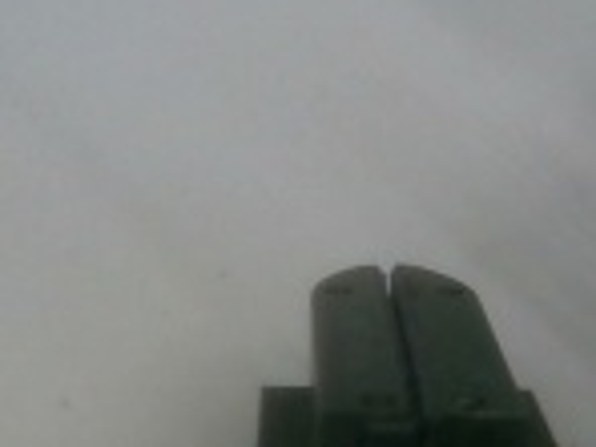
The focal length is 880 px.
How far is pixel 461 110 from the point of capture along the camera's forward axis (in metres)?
0.168

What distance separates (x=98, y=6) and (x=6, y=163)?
1.66 inches

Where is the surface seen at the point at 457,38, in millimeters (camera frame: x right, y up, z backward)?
(32, 37, -179)

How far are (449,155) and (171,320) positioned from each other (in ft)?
0.196

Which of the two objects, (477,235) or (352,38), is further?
(352,38)

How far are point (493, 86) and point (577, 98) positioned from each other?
0.017 metres

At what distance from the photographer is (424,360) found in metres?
0.086

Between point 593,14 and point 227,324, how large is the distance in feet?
0.351

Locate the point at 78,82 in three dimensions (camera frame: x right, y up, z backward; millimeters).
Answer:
(-41, 26, -164)

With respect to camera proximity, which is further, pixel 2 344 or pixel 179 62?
pixel 179 62

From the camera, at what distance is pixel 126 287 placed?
140mm

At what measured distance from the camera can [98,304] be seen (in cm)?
13.8

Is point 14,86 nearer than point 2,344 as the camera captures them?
No

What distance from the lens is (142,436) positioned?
0.125 m

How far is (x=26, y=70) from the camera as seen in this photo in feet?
0.542

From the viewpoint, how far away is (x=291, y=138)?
160 millimetres

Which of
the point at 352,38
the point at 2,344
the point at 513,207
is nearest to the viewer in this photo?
the point at 2,344

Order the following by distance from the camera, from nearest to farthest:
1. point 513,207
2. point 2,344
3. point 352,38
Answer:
point 2,344 < point 513,207 < point 352,38

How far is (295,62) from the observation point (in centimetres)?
17.2

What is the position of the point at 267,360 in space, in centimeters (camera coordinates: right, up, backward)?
(-0.5, -2.1, -13.4)

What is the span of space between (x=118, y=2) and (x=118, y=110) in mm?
29

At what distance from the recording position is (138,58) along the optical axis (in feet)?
0.555
